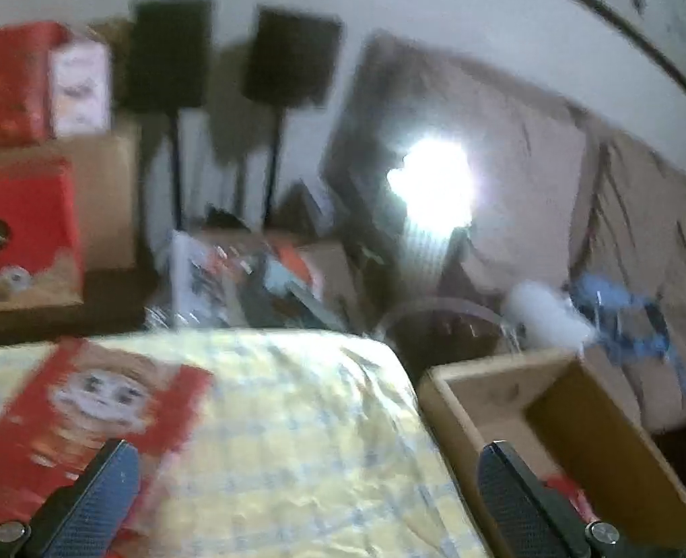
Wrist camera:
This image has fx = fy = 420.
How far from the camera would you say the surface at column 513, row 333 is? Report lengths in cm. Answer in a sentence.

The distance from the camera to the surface at column 513, row 333 comes out to 80.8 centimeters.

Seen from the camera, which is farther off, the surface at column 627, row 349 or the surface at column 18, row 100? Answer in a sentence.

Of the surface at column 627, row 349 and the surface at column 18, row 100, the one farther from the camera is the surface at column 627, row 349.

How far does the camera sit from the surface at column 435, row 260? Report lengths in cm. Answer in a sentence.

Relative to the camera, the surface at column 435, row 260 sits at a depth of 63.2 centimeters.

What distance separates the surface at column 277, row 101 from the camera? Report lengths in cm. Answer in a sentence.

Measured from the camera, the surface at column 277, row 101 is 84.4 centimeters away.

